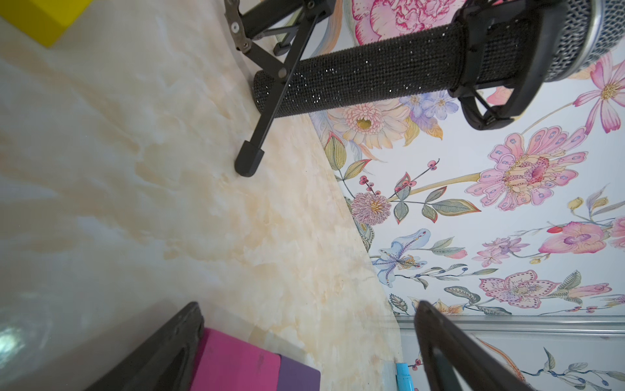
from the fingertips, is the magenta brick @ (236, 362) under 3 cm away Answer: no
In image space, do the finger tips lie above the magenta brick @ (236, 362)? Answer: yes
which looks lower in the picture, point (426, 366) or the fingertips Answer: point (426, 366)
